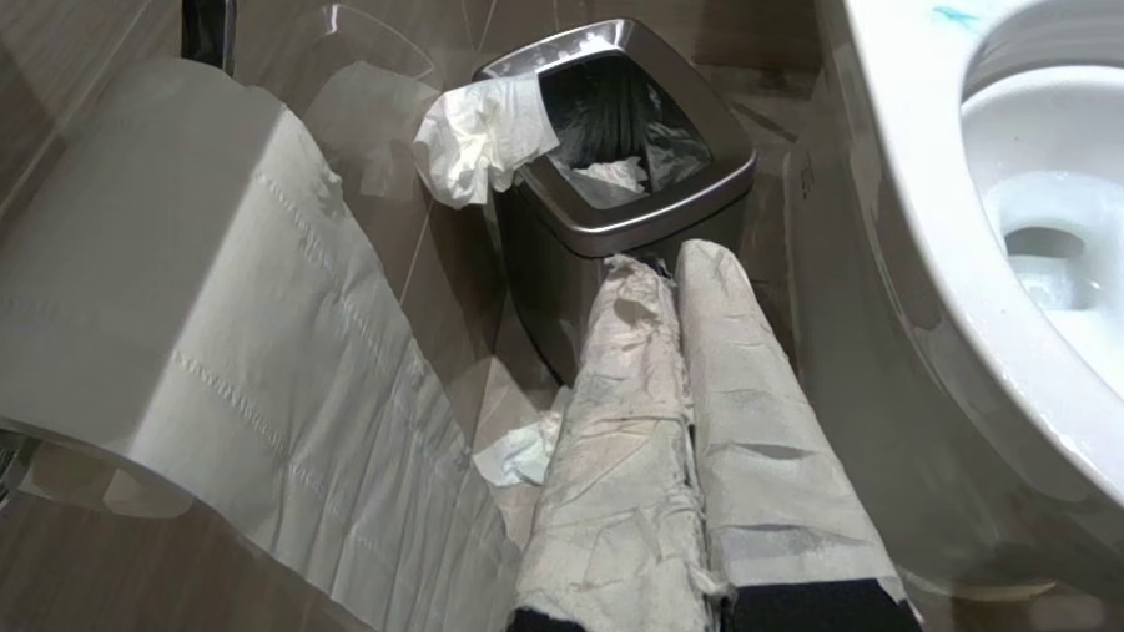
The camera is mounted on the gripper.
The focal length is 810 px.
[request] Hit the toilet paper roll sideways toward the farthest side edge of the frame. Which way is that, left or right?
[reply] right
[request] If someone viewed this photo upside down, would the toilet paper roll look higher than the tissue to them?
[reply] yes
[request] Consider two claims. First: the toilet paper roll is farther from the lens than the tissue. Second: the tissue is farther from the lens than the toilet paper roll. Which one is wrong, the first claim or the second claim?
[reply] the first claim
